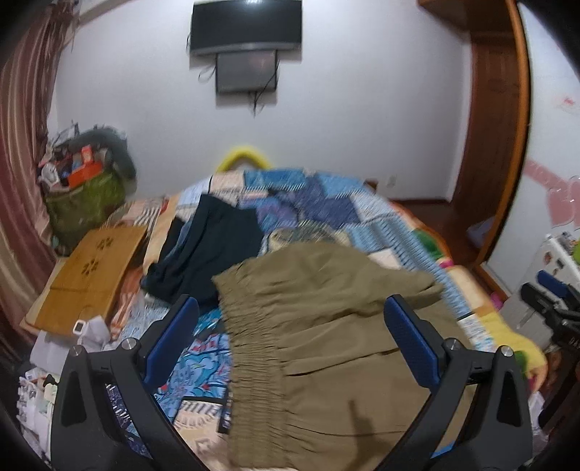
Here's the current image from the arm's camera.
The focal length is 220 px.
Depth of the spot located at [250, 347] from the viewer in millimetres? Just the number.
233
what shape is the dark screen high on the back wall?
rectangular
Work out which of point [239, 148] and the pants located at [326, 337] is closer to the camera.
pants located at [326, 337]
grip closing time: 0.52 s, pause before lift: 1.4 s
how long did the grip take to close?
the grip took 0.52 s to close.
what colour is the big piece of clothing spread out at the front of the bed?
tan or khaki
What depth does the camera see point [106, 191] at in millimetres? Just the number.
1109
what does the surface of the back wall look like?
it's plain and pale, with no printed pattern.
